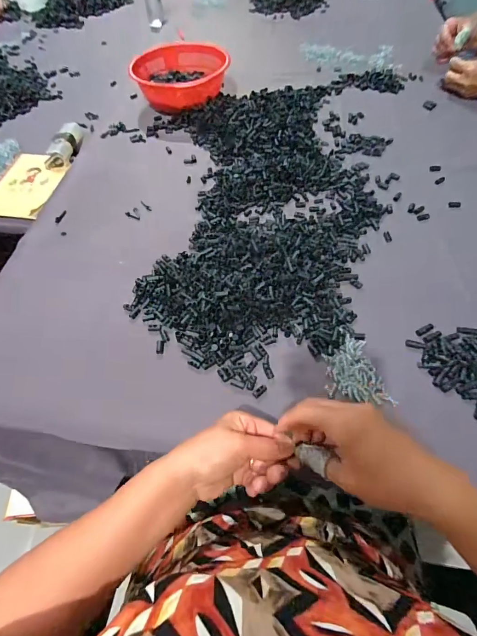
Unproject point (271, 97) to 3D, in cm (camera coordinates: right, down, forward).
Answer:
(7.1, -49.8, 80.7)

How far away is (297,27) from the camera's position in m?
1.277

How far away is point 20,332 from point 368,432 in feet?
1.656

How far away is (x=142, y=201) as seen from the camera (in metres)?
0.685

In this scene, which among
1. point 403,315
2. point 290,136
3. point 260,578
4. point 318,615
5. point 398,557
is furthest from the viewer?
point 290,136

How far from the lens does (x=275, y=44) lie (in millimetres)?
1276

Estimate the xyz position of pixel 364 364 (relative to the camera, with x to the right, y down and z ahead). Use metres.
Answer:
(0.162, 0.060, 0.473)

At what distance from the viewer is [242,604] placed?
233 millimetres

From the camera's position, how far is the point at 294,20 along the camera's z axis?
1.293m

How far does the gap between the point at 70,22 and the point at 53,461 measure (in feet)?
5.721

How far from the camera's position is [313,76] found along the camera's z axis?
3.246ft

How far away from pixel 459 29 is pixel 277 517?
1.199 meters

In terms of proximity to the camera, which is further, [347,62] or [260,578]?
[347,62]

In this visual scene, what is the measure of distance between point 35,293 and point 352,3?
160.6 centimetres

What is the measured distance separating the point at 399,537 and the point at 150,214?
2.068 feet

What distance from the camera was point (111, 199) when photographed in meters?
0.691

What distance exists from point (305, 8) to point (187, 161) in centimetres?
103.0

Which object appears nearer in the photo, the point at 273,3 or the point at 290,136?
the point at 290,136

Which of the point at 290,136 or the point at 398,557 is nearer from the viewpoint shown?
the point at 398,557

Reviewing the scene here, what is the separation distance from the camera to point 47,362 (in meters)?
0.517

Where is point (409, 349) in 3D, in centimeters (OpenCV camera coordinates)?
(23.0, 4.2, 49.7)

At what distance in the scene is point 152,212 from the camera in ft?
2.178

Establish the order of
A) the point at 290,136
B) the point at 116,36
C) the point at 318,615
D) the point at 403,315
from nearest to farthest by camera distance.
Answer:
1. the point at 318,615
2. the point at 403,315
3. the point at 290,136
4. the point at 116,36
